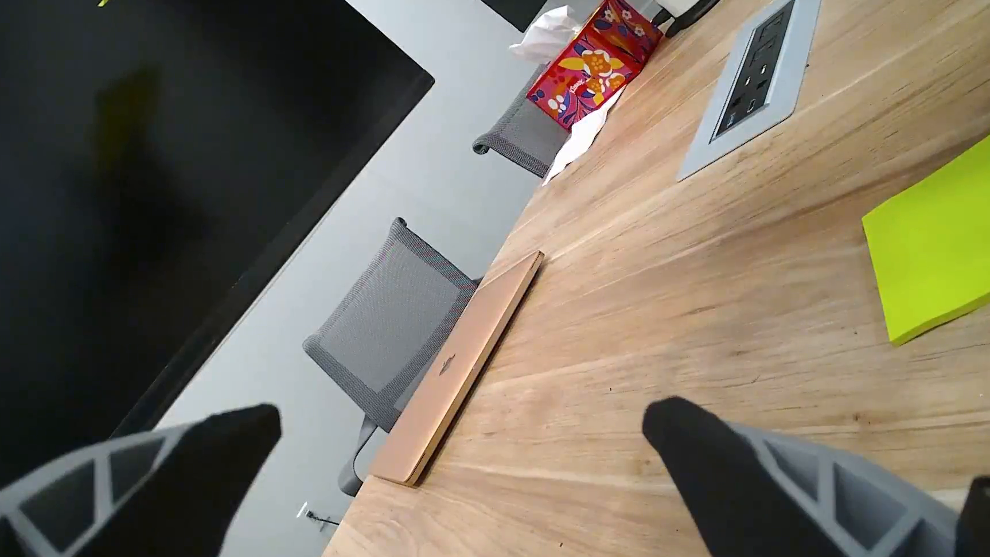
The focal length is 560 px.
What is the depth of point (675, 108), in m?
0.606
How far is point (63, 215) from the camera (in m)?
0.287
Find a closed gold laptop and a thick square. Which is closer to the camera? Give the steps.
Closed gold laptop: pixel (462, 376), depth ≈ 59.4 cm
Thick square: pixel (970, 229), depth ≈ 18.0 cm
Comparison: 18.0 < 59.4
Closer: thick square
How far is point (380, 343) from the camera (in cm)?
143.1
